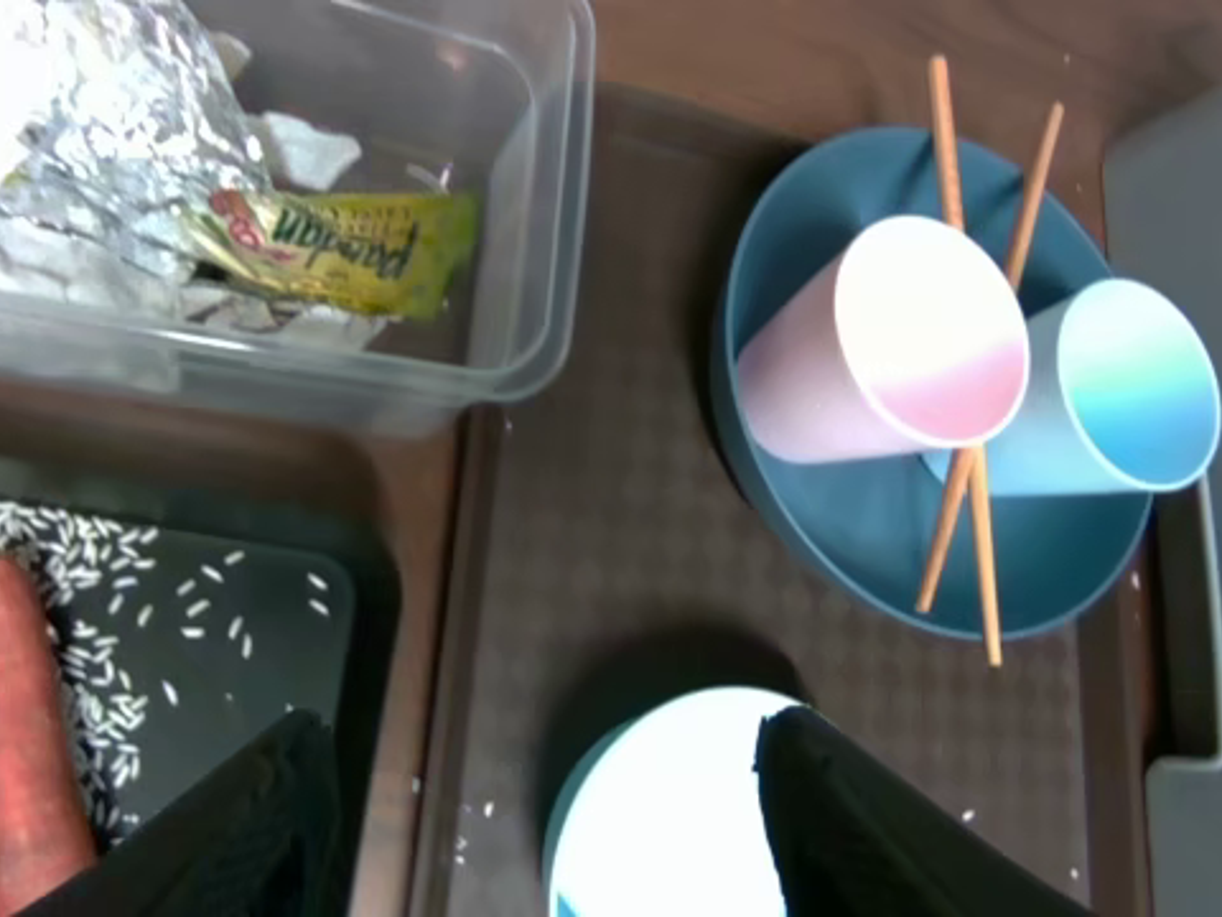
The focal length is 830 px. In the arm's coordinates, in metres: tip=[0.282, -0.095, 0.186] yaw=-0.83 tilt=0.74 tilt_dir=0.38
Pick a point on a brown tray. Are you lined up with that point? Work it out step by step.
Brown tray: at (632, 599)
Spot straight below the gripper: (356, 686)
Error right in the picture ≈ 0.100 m
Error up in the picture ≈ 0.031 m
Picture right, in the arm's axes = (cos(yaw), sin(yaw)) = (cos(-0.83), sin(-0.83)) = (0.675, -0.738)
Picture up, in the arm's axes = (-sin(yaw), cos(yaw)) = (0.738, 0.675)
Move = error right × picture right + error up × picture up = 0.100 × (0.675, -0.738) + 0.031 × (0.738, 0.675) = (0.090, -0.053) m
Goal = tip + move = (0.282, -0.095) + (0.090, -0.053) = (0.372, -0.148) m
Length of the move = √(0.090² + (-0.053)²) = 0.104 m
Lined up (within 0.02 m)? 0.104 ≥ 0.02, so no
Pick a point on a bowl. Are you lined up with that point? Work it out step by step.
Bowl: at (849, 510)
Spot straight below the gripper: (356, 686)
Error right in the picture ≈ 0.195 m
Error up in the picture ≈ 0.070 m
Picture right, in the arm's axes = (cos(yaw), sin(yaw)) = (cos(-0.83), sin(-0.83)) = (0.675, -0.738)
Picture up, in the arm's axes = (-sin(yaw), cos(yaw)) = (0.738, 0.675)
Move = error right × picture right + error up × picture up = 0.195 × (0.675, -0.738) + 0.070 × (0.738, 0.675) = (0.183, -0.097) m
Goal = tip + move = (0.282, -0.095) + (0.183, -0.097) = (0.465, -0.192) m
Length of the move = √(0.183² + (-0.097)²) = 0.207 m
Lined up (within 0.02 m)? 0.207 ≥ 0.02, so no
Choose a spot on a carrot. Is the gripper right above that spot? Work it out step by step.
Carrot: at (34, 818)
Spot straight below the gripper: (356, 686)
Error right in the picture ≈ -0.084 m
Error up in the picture ≈ -0.034 m
Picture right, in the arm's axes = (cos(yaw), sin(yaw)) = (cos(-0.83), sin(-0.83)) = (0.675, -0.738)
Picture up, in the arm's axes = (-sin(yaw), cos(yaw)) = (0.738, 0.675)
Move = error right × picture right + error up × picture up = -0.084 × (0.675, -0.738) + (-0.034) × (0.738, 0.675) = (-0.082, 0.039) m
Goal = tip + move = (0.282, -0.095) + (-0.082, 0.039) = (0.200, -0.056) m
Length of the move = √((-0.082)² + 0.039²) = 0.091 m
Lined up (within 0.02 m)? 0.091 ≥ 0.02, so no
